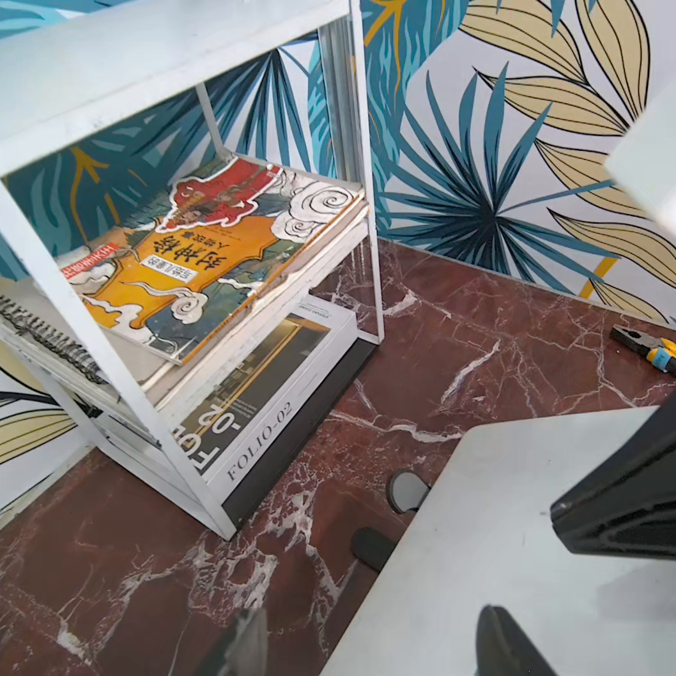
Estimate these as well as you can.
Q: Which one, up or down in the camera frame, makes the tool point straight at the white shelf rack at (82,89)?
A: up
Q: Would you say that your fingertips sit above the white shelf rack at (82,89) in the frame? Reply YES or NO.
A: NO
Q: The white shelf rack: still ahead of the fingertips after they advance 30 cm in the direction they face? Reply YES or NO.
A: NO
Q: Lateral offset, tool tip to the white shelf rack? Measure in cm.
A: 14.0 cm left
